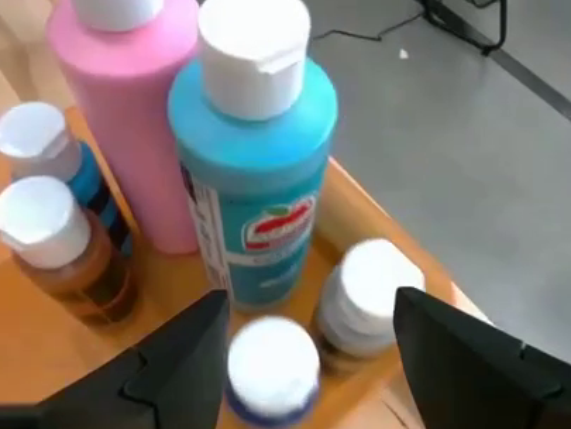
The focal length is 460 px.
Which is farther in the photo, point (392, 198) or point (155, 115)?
point (392, 198)

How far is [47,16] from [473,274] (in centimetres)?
113.6

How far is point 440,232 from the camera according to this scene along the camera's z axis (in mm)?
1259

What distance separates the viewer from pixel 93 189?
19.4cm

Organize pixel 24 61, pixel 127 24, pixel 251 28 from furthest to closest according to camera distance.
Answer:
pixel 24 61 → pixel 127 24 → pixel 251 28

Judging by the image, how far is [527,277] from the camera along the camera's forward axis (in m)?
1.21

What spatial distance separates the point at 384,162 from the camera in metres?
1.36

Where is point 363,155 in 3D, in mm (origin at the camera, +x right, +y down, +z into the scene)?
(230, -173, 1368)

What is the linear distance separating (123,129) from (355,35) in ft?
5.27

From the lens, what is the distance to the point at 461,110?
4.852 ft

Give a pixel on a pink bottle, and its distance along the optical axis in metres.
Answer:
[134, 99], 0.143 metres

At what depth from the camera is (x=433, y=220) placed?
1.27 m

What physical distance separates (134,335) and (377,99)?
1.37 meters

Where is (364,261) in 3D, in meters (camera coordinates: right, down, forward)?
(0.026, 0.015, 0.149)

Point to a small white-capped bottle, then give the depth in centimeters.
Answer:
[271,371], 13.0 centimeters

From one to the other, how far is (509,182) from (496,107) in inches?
11.42

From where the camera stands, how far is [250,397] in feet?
0.42

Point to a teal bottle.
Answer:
[257,155]

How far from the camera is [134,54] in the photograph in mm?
135
